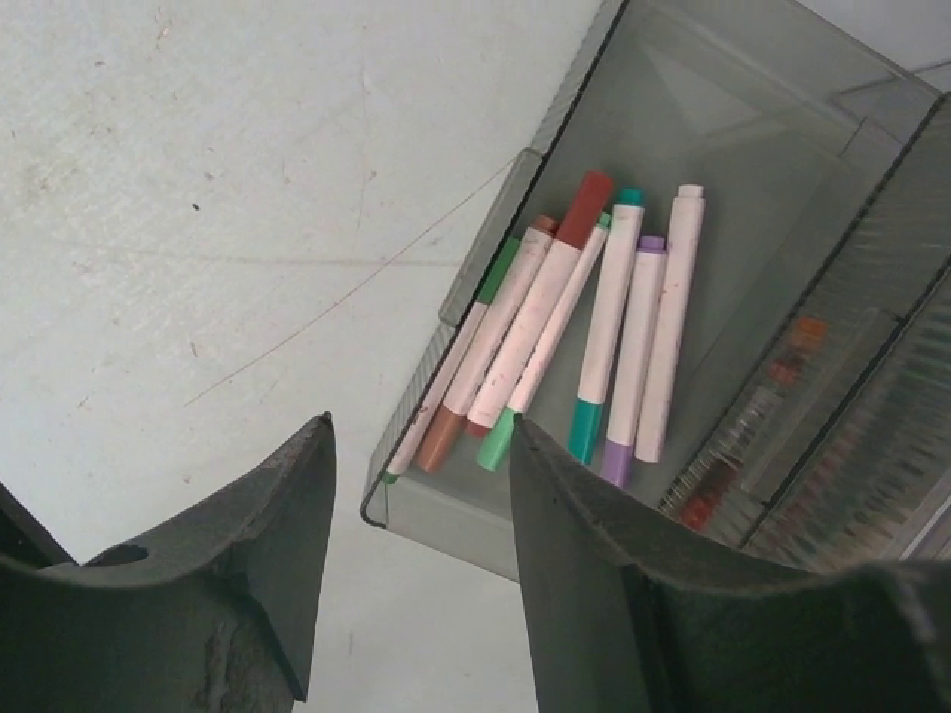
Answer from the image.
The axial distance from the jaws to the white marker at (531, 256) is 4.8 inches.
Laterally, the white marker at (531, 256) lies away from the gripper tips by 1.8 inches to the right.
